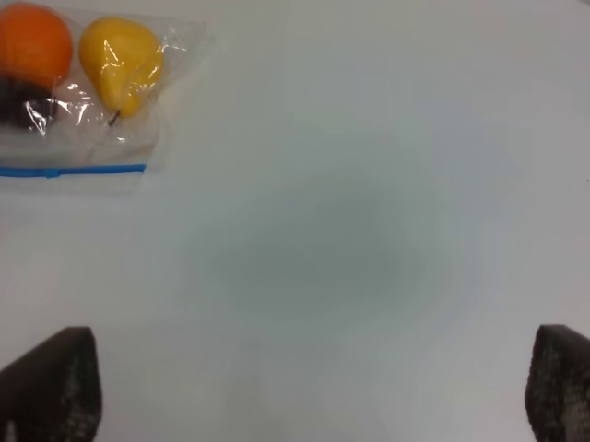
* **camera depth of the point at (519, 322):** 42 centimetres
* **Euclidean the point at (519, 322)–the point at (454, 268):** 6 centimetres
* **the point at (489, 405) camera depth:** 38 centimetres
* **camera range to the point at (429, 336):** 41 centimetres
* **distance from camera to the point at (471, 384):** 39 centimetres
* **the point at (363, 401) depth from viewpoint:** 39 centimetres
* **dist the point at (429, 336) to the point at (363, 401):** 7 centimetres
